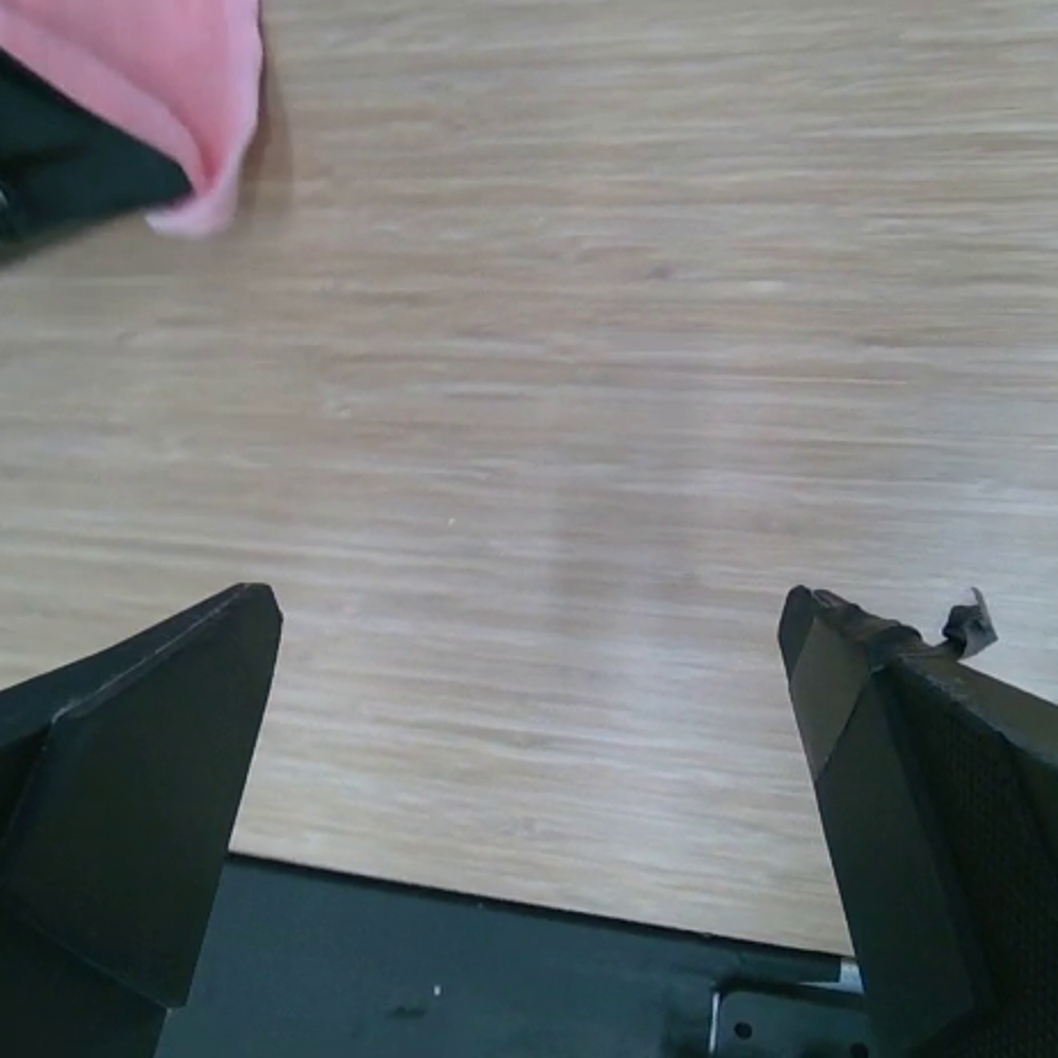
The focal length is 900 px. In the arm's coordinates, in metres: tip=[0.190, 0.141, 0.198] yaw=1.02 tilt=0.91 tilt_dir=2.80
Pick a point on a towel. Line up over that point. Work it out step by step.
Towel: pixel (151, 42)
Going straight down, the gripper lands at: (668, 562)
Offset right in the picture ≈ -0.220 m
Offset up in the picture ≈ 0.218 m
Picture right, in the arm's axes = (cos(yaw), sin(yaw)) = (cos(1.02), sin(1.02)) = (0.523, 0.852)
Picture up, in the arm's axes = (-sin(yaw), cos(yaw)) = (-0.852, 0.523)
Move = offset right · picture right + offset up · picture up = -0.220 · (0.523, 0.852) + 0.218 · (-0.852, 0.523) = (-0.301, -0.073) m
Target = tip + move = (0.190, 0.141) + (-0.301, -0.073) = (-0.111, 0.068) m
Length of the move = √((-0.301)² + (-0.073)²) = 0.310 m
Already lined up (within 0.02 m)? 0.310 ≥ 0.02, so no
